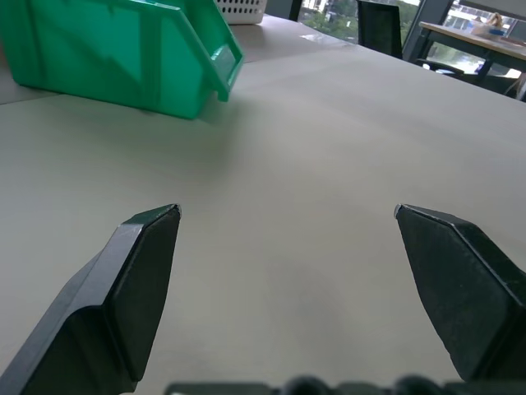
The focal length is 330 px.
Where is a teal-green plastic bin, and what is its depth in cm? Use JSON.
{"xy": [149, 55], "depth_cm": 23.3}
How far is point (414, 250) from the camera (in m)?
0.095
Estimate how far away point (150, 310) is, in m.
0.077
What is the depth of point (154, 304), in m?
0.079
